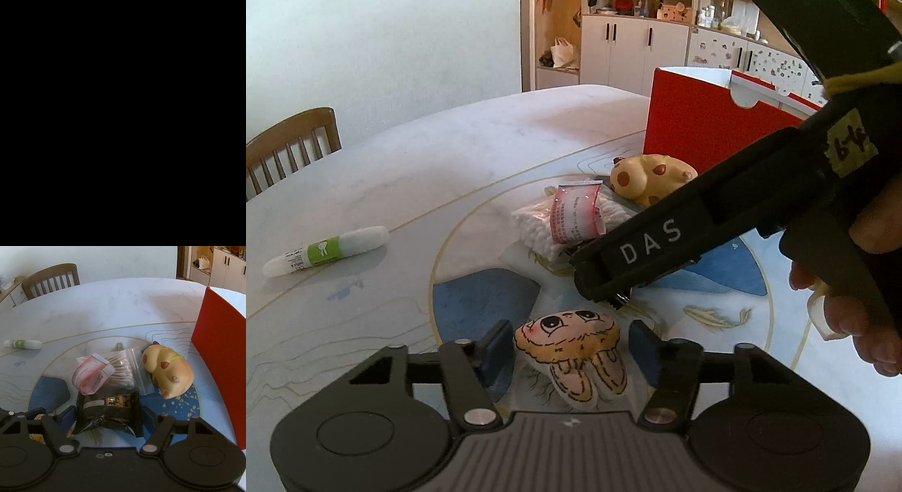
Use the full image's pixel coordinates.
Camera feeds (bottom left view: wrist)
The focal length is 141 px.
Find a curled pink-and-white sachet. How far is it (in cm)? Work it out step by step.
Location: (91, 376)
Edge pixels: (77, 389), (106, 360)
Size in the image = sqrt((106 - 77)^2 + (389 - 360)^2) = 41 px
True size: about 4.4 cm
Depth = focal length * true size / size in the image = 141 * 4.4 / 41 = 15.1 cm
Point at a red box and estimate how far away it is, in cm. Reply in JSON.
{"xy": [225, 363], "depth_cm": 13.2}
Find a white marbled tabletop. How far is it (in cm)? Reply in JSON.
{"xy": [112, 303], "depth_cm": 29.9}
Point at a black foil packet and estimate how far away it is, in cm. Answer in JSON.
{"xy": [110, 412], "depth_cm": 12.0}
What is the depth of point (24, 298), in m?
0.788
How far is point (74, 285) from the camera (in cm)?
84.9
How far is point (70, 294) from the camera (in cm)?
36.9
